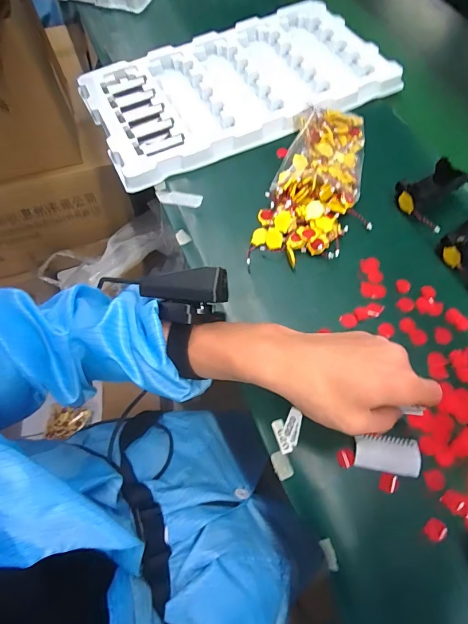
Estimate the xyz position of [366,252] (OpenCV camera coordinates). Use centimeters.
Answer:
(15.4, -6.9, 41.6)

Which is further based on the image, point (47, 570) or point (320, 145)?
point (320, 145)

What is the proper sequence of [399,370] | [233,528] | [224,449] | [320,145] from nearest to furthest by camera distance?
1. [399,370]
2. [233,528]
3. [320,145]
4. [224,449]

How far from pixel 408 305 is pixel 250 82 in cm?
42.1

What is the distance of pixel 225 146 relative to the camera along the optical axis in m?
0.50

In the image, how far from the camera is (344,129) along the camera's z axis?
485 millimetres

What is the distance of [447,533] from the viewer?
0.940ft

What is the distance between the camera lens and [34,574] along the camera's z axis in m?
0.38

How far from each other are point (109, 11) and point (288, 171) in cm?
55.2

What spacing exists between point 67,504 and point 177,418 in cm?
30.2

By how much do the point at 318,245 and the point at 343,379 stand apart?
0.673 feet

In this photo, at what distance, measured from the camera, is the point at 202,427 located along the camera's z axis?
0.54 meters

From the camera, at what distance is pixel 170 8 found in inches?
28.92

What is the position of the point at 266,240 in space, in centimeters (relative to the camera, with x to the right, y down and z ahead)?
(4.0, -8.3, 42.7)

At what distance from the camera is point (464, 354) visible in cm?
35.3

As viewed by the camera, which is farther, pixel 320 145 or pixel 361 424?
pixel 320 145

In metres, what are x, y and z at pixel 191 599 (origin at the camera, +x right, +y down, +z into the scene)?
(-0.043, 0.298, 0.356)

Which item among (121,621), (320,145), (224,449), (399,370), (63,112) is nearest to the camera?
(399,370)

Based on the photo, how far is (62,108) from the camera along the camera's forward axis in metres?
0.95

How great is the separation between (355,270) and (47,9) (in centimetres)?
130.0

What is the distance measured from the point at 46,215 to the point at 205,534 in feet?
2.59

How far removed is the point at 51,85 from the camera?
0.90 m

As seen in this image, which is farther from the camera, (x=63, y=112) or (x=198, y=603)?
(x=63, y=112)
